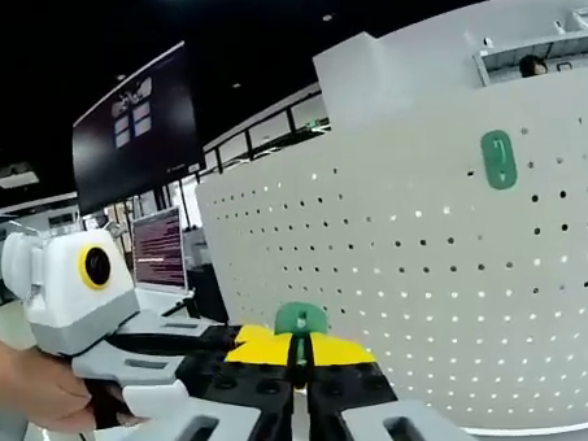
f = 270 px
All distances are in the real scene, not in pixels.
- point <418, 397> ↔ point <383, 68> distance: 289 cm
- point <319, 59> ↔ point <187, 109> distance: 275 cm
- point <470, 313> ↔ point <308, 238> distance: 19 cm
